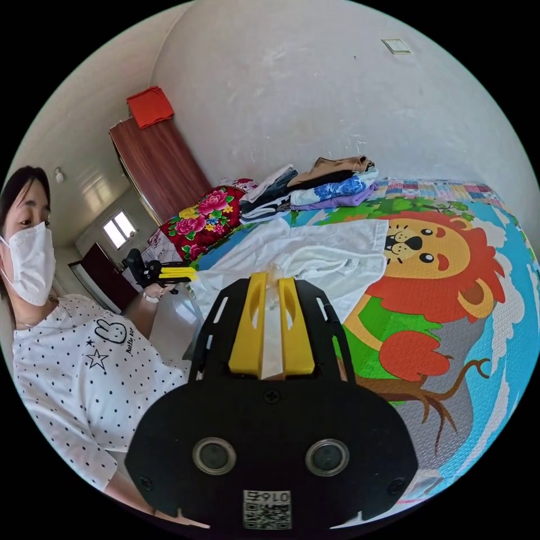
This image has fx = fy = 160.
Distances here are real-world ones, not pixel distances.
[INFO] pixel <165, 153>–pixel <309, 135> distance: 165.4 centimeters
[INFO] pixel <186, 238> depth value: 101.9 centimeters
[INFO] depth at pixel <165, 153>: 126.3 centimeters
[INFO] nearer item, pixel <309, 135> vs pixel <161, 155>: pixel <309, 135>
